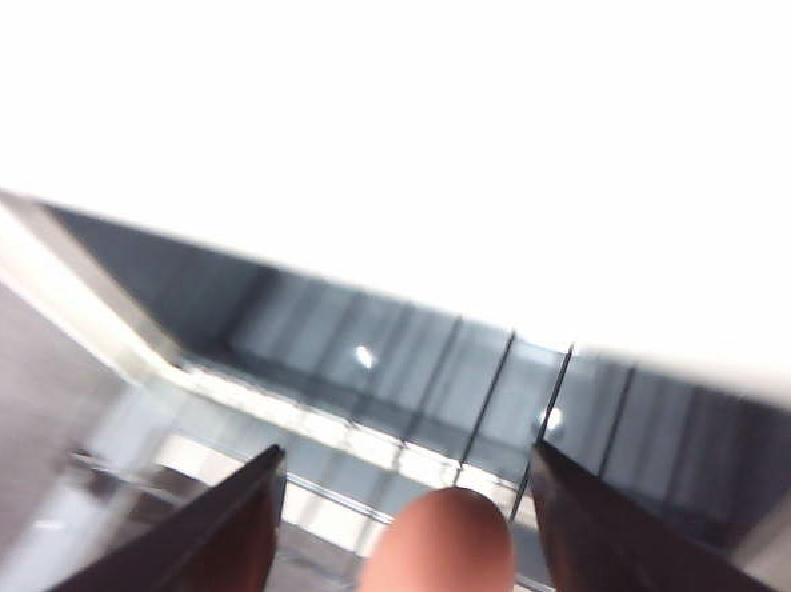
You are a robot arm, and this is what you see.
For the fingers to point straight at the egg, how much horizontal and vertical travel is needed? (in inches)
Right by 0.2 inches, then down by 0.7 inches.
